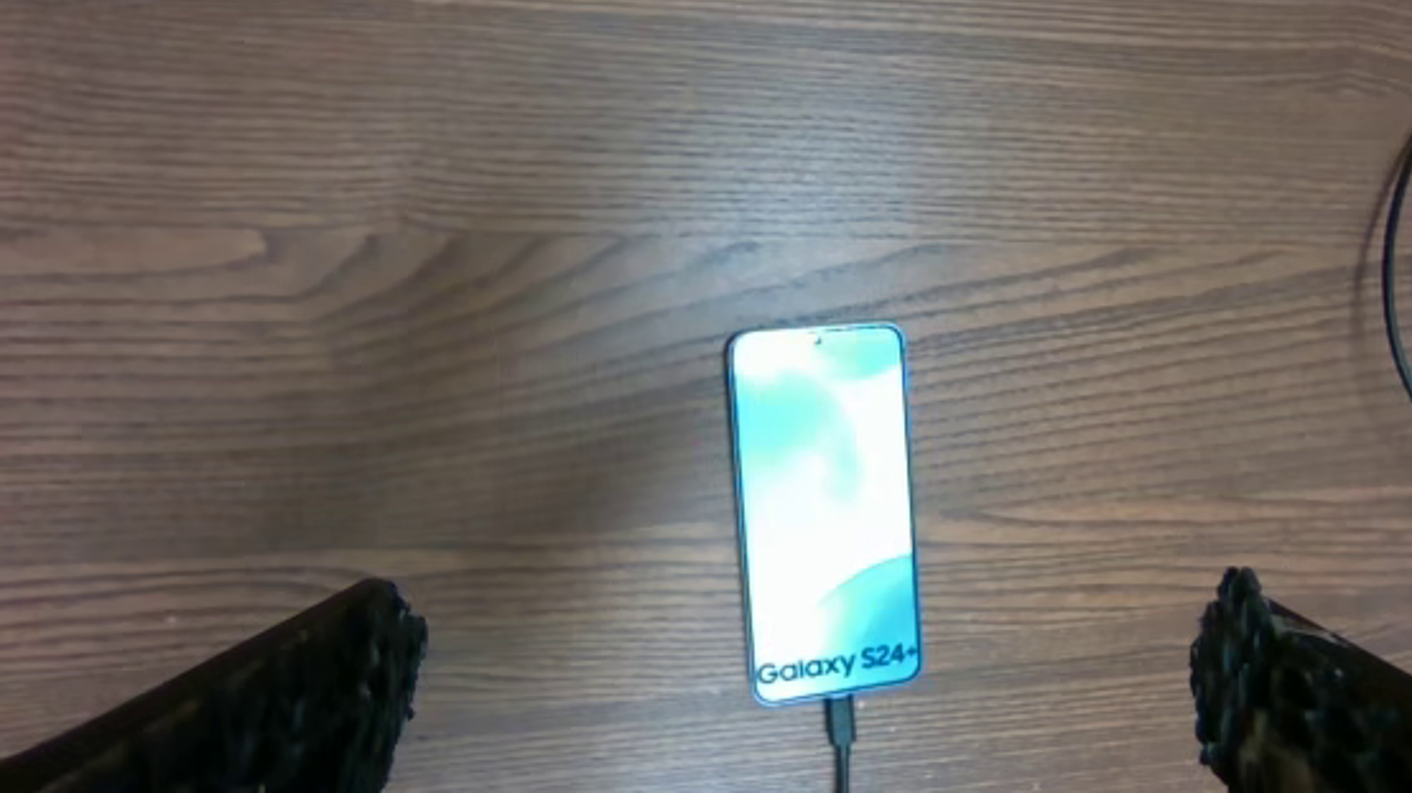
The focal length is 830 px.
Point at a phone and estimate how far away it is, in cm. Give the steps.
Pixel: (814, 623)
Endpoints: (814, 331), (838, 695)
Size in the image = sqrt((838 - 814)^2 + (695 - 331)^2) = 365 px
Real size ≈ 15.6 cm
Depth = focal length * real size / size in the image = 830 * 15.6 / 365 = 35.5 cm
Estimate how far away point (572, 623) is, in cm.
33.8
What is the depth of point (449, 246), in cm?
32.3
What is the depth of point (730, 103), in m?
0.34
